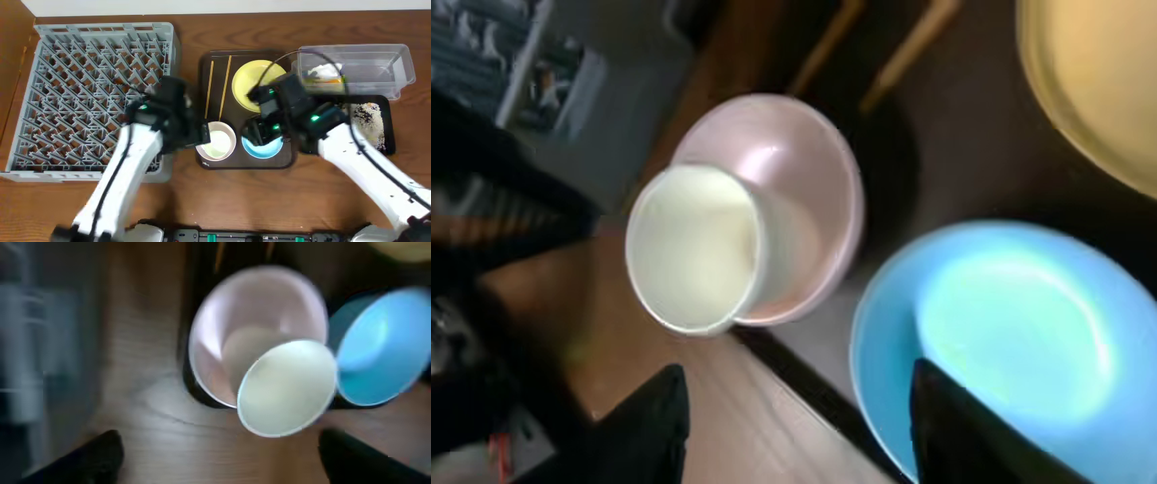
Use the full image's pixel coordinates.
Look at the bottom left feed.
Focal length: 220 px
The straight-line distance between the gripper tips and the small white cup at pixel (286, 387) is 70 mm.
